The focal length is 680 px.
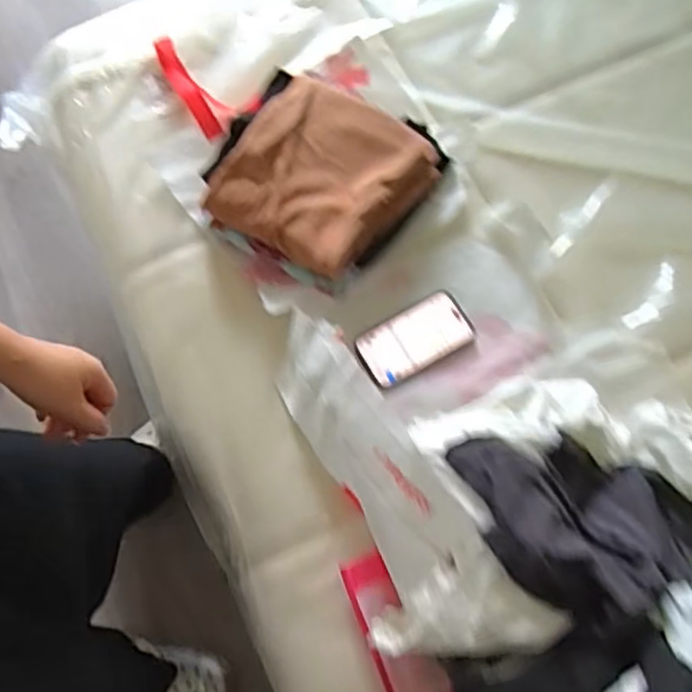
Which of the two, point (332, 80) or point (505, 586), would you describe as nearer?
point (505, 586)

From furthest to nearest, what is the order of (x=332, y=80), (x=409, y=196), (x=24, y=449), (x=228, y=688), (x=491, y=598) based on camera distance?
1. (x=228, y=688)
2. (x=332, y=80)
3. (x=409, y=196)
4. (x=491, y=598)
5. (x=24, y=449)

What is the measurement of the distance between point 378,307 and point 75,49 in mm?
655

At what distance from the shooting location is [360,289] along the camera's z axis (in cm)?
91.3

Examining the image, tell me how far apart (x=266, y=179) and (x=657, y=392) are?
0.565m

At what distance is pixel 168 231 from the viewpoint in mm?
937

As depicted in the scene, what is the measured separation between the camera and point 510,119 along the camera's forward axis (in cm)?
102.7

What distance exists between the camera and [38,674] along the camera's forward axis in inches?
20.59

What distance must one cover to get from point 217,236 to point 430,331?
316 mm

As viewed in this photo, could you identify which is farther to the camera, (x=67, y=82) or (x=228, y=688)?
(x=228, y=688)

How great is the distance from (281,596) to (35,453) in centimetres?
36.8

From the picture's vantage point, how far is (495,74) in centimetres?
107.0

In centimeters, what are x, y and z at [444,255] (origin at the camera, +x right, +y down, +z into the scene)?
(13.4, -12.7, 95.3)

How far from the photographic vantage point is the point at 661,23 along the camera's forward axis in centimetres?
110.3

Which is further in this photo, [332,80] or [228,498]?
[332,80]

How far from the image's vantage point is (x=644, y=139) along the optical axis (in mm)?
1033

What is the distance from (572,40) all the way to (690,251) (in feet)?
1.269

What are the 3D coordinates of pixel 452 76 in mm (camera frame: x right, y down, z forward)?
(164, -422, 1063)

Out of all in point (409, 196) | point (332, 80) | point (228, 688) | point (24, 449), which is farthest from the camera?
point (228, 688)

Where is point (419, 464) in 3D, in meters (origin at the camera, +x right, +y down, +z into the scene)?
(0.076, 0.126, 0.749)

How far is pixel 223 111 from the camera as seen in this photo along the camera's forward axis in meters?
0.983

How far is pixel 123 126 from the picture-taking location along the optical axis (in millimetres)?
967

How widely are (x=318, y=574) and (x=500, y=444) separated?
10.59 inches
